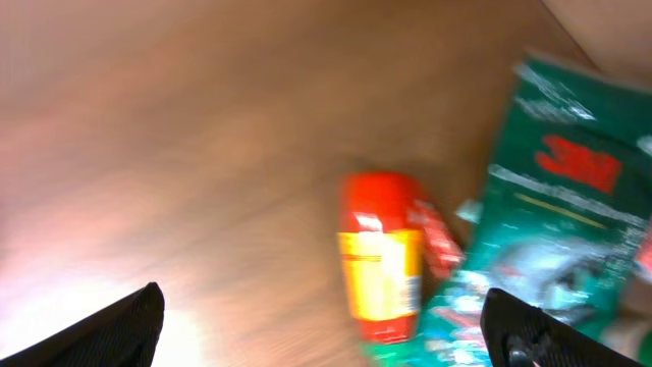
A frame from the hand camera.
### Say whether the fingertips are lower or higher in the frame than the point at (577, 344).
Higher

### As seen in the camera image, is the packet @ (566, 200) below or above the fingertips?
Above

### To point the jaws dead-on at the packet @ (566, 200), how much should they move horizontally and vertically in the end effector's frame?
Right: 20.0 centimeters; down: 5.4 centimeters

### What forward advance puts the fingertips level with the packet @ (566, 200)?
16.9 centimeters

